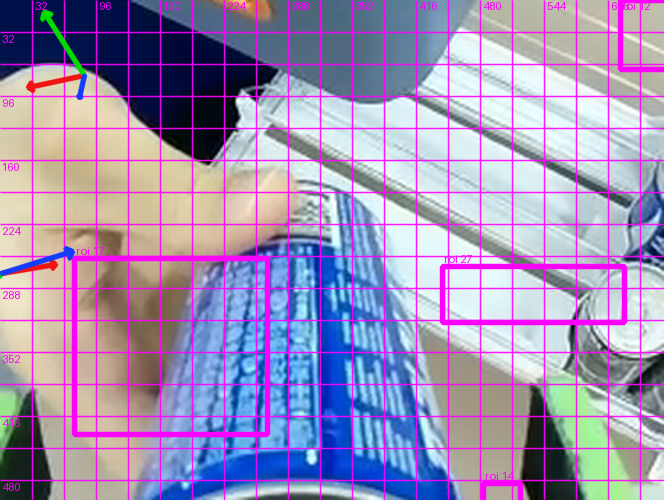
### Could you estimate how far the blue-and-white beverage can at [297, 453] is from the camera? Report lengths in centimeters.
11.4

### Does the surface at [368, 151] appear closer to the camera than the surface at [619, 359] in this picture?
No.

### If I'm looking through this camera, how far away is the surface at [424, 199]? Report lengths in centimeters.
62.6

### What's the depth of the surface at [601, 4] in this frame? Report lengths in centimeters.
67.5

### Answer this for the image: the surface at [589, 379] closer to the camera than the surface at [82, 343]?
No.

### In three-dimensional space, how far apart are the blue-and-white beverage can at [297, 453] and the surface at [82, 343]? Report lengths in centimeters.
12.7

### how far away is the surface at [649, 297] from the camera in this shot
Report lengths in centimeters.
46.6

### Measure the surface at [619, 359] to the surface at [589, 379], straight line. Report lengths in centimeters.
6.2

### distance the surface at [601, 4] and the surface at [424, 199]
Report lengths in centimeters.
21.9

